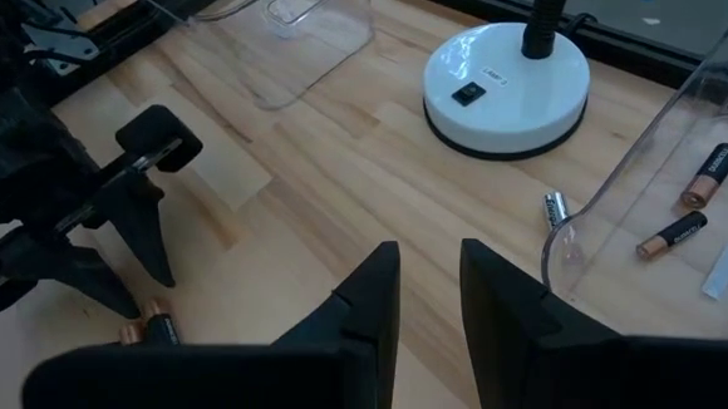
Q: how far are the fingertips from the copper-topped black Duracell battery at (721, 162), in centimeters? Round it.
roughly 24cm
